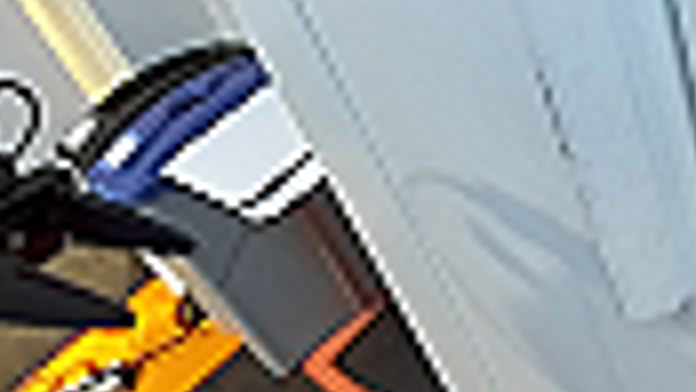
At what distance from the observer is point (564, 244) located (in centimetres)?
40.6

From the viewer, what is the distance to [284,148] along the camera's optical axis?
4.220 ft

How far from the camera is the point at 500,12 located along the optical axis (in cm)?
32.8

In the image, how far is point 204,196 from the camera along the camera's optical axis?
1.321 metres

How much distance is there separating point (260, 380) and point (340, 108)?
1.395 meters

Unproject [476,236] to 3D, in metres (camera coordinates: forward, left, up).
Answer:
(0.496, -0.092, -0.029)

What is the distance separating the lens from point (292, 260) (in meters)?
1.693

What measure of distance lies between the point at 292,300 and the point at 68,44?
1002 mm

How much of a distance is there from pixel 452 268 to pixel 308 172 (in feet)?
2.162

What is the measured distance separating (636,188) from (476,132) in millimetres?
123

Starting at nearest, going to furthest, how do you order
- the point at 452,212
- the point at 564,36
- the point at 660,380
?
the point at 564,36 < the point at 660,380 < the point at 452,212

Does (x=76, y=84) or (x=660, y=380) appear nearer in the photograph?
(x=660, y=380)

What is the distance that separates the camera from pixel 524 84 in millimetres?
344

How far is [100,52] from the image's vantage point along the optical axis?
6.691 ft

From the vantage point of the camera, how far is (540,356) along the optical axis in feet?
1.781

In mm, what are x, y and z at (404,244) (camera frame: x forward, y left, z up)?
(614, -50, -42)

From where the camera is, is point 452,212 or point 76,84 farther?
point 76,84

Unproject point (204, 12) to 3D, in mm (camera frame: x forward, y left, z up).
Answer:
(2003, 389, 511)

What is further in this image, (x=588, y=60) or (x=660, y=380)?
(x=660, y=380)

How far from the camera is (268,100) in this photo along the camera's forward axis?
1.503 m

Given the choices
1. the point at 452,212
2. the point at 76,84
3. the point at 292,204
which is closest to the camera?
the point at 452,212

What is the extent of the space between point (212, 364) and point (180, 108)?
0.717 metres

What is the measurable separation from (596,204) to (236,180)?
1.013m
